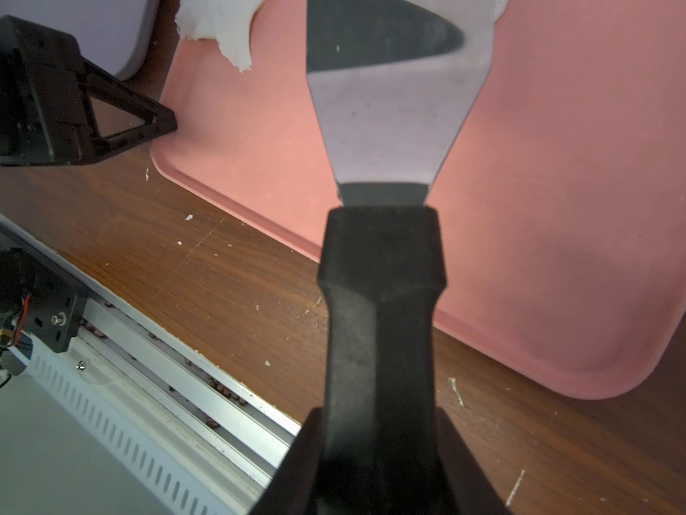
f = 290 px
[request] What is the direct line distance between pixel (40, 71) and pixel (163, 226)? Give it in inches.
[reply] 4.9
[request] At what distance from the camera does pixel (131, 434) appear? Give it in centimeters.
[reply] 28.8
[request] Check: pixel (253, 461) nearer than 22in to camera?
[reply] yes
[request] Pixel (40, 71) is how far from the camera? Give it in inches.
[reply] 7.2
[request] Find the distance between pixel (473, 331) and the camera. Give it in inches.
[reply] 6.9
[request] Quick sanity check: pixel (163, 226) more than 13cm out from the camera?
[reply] yes
